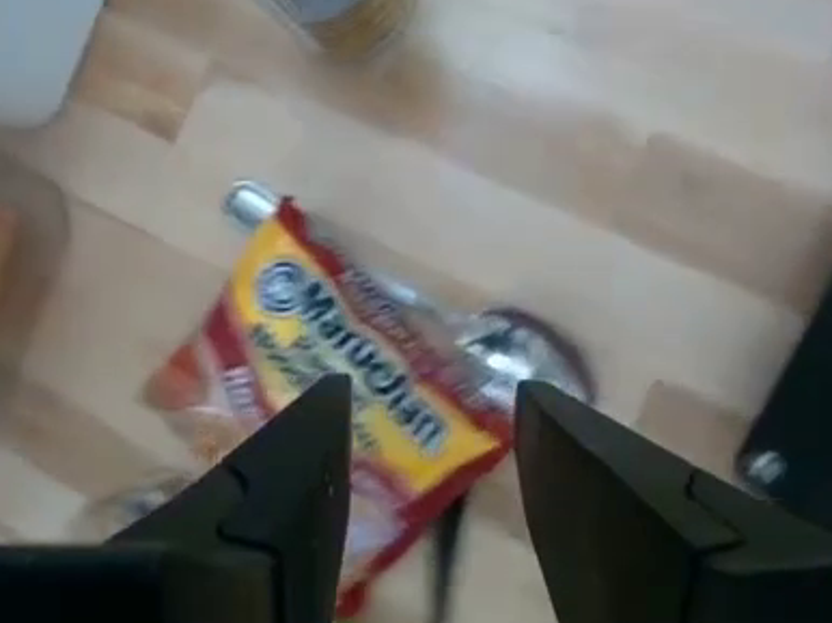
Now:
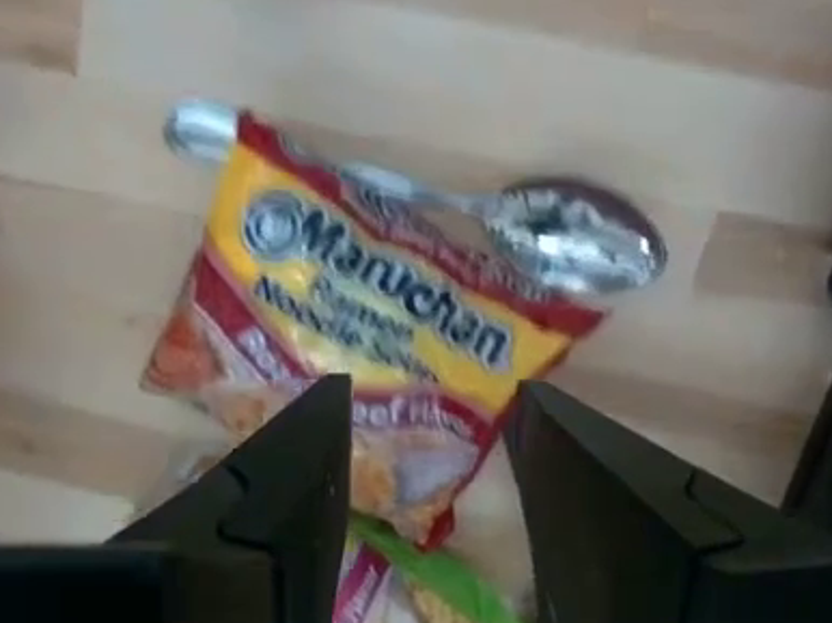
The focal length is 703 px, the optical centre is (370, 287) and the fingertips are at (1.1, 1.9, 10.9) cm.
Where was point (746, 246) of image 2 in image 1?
[672, 412]
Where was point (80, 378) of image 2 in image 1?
[91, 381]
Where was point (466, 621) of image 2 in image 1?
out of view
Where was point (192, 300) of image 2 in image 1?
[201, 334]
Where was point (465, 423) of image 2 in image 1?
[393, 498]
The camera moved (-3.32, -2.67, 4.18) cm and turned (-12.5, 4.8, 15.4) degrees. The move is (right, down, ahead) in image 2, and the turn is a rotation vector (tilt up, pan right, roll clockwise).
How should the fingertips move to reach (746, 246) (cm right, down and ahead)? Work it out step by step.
Same point in image 1: (672, 412)
Lens distortion: small
Corrected for the turn = (672, 412) rotated by (12.5, -4.8, -15.4) degrees = (605, 184)
Disparity in x = 605 - 746 = -141 px
Pixels from centre = 605 - 370 = 235 px
Depth = (focal length · move right - pixels from centre · move ahead) / disparity = (703 · (-3.32) - 235 · 4.18) / (-141) = (-2333.96 - 982.3) / (-141) = -3316.26 / (-141) = 23.5 cm
Right of the camera = (x - centre x) · depth / focal length = (746 - 370) · 23.5 / 703 = 12.6 cm
Down from the camera = (y - centre y) · depth / focal length = (246 - 287) · 23.5 / 703 = -1.4 cm
Offset = (right, down, depth) - fingertips = (12.6, -1.4, 23.5) - (1.1, 1.9, 10.9) = (11.5, -3.3, 12.6) cm
Is that point where the fingertips would close? no
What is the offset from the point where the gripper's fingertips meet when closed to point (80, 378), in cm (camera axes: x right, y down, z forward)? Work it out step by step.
Same point in image 1: (91, 381)
Lens distortion: small
Corrected for the turn = (91, 381) rotated by (12.5, -4.8, -15.4) degrees = (42, 309)
Disparity in y = 309 - 378 = -69 px
Pixels from centre = 309 - 287 = 22 px
Depth = (focal length · move down - pixels from centre · move ahead) / disparity = (703 · (-2.67) - 22 · 4.18) / (-69) = (-1877.01 - 91.96) / (-69) = -1968.97 / (-69) = 28.5 cm
Right of the camera = (x - centre x) · depth / focal length = (80 - 370) · 28.5 / 703 = -11.8 cm
Down from the camera = (y - centre y) · depth / focal length = (378 - 287) · 28.5 / 703 = 3.7 cm
Offset = (right, down, depth) - fingertips = (-11.8, 3.7, 28.5) - (1.1, 1.9, 10.9) = (-12.9, 1.8, 17.6) cm
Is that point where the fingertips would close? no
